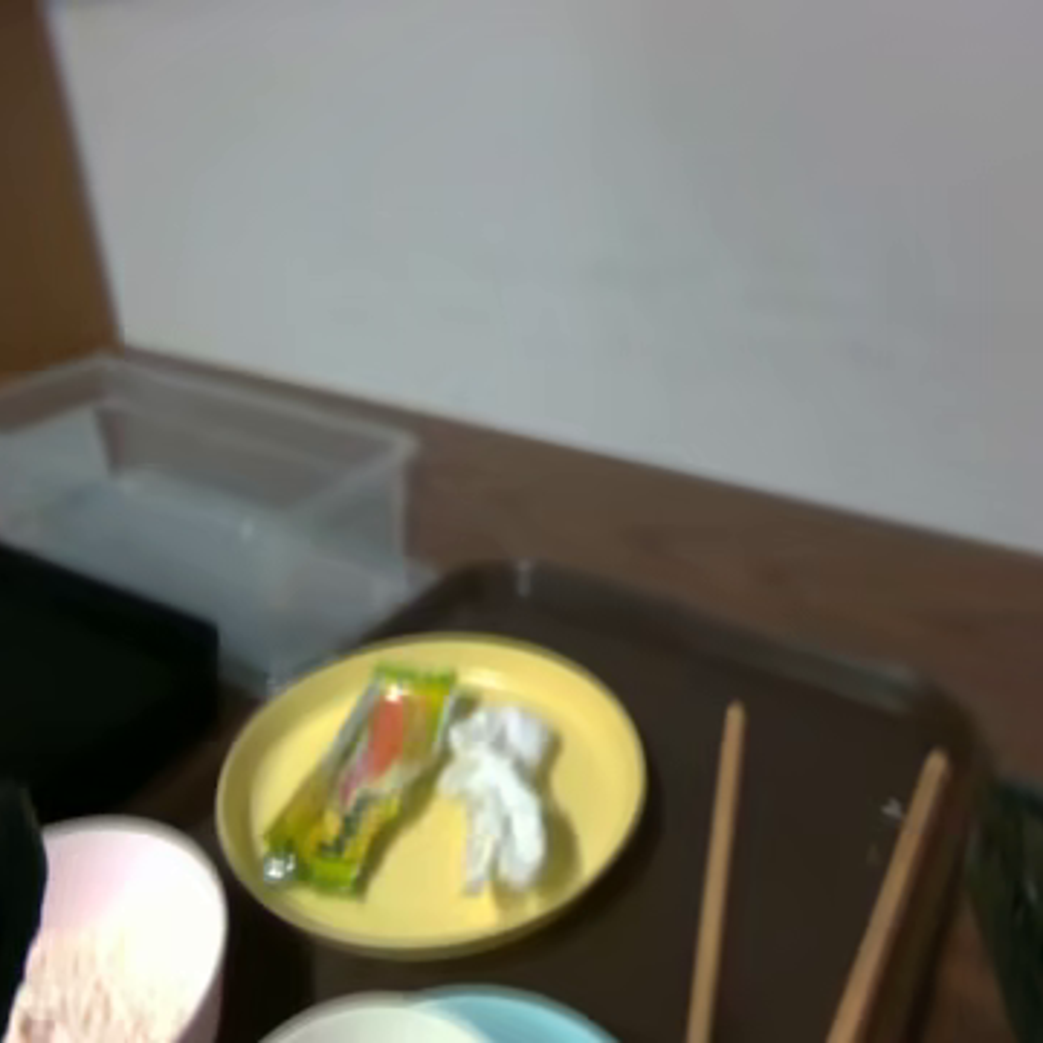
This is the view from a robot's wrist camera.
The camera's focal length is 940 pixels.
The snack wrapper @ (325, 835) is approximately 5 cm in width.
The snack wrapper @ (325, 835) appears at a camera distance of 40 cm.
